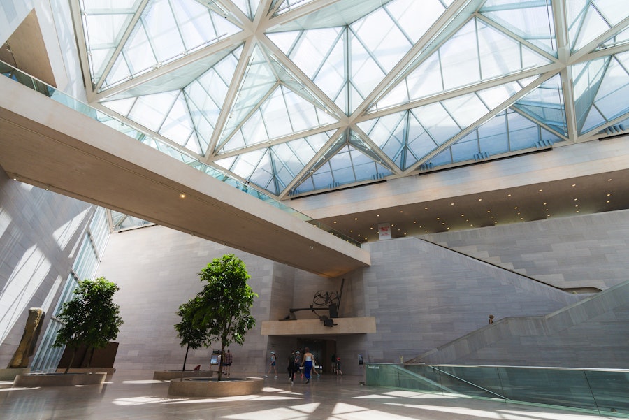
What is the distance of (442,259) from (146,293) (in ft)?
92.5

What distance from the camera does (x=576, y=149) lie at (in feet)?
74.1

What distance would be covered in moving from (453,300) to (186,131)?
22.8 metres

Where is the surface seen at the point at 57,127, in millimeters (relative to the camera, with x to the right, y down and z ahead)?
(-8523, -2737, 10406)

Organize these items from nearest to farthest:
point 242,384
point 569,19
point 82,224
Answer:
1. point 242,384
2. point 569,19
3. point 82,224

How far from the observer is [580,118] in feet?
71.9

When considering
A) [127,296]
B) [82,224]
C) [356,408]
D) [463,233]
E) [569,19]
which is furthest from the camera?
[127,296]

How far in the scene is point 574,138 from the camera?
22625 mm

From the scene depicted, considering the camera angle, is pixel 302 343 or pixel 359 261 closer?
pixel 359 261

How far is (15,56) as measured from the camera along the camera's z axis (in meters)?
11.5

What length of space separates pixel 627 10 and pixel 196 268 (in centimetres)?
3465

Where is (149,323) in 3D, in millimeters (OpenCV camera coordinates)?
(-15828, 10888, 30156)

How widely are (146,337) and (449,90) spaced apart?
33040 mm

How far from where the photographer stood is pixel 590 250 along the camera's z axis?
21.9m

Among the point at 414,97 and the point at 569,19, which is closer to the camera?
the point at 569,19

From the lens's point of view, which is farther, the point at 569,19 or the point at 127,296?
the point at 127,296

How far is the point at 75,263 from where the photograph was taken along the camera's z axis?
23.4m

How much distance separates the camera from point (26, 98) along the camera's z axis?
32.3 ft

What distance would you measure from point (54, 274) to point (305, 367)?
15327 mm

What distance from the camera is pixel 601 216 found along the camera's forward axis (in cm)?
2244

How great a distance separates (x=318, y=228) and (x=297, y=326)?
8.93m

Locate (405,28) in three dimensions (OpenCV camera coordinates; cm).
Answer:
(482, -961, 1658)

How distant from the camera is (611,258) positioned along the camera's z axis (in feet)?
69.6
